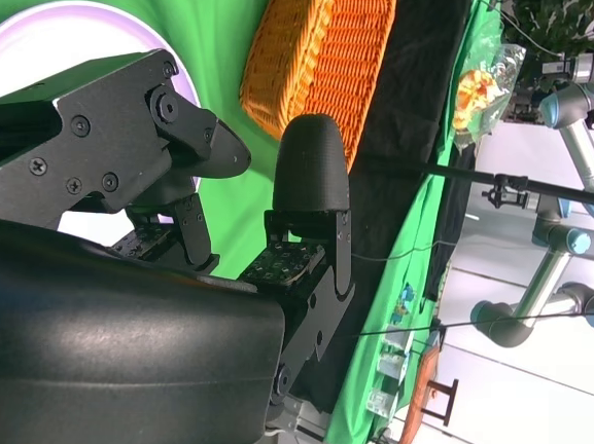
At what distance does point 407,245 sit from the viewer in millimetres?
918

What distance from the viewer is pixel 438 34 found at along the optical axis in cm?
95.9

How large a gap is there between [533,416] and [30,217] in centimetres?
210.9

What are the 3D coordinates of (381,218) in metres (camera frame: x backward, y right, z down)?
(-0.927, 0.194, -0.009)

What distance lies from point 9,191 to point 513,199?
152.5 centimetres

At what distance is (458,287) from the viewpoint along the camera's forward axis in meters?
1.850

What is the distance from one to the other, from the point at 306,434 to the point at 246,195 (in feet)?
2.177

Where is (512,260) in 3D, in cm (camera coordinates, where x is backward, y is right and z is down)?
(-177.1, 94.8, 17.0)

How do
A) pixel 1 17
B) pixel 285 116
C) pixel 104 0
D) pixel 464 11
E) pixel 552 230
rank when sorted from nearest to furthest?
pixel 1 17
pixel 104 0
pixel 285 116
pixel 464 11
pixel 552 230

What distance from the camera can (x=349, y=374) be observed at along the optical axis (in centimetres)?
87.2

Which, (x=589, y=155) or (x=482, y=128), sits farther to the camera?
(x=589, y=155)

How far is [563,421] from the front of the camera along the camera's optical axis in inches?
65.69

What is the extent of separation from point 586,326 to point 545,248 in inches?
24.28

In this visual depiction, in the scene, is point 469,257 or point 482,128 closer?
point 482,128

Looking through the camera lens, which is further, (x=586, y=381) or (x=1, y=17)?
(x=586, y=381)

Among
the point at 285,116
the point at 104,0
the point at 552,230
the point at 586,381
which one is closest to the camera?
the point at 104,0

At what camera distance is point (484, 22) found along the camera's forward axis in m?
1.003

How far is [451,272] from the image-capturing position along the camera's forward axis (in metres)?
1.872

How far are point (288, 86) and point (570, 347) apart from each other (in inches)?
74.50

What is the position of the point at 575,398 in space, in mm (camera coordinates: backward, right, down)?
(-1669, 1154, 731)

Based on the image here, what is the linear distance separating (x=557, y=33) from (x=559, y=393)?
306.3 cm

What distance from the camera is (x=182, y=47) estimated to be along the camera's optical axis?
0.336 m

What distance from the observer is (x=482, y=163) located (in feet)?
6.128
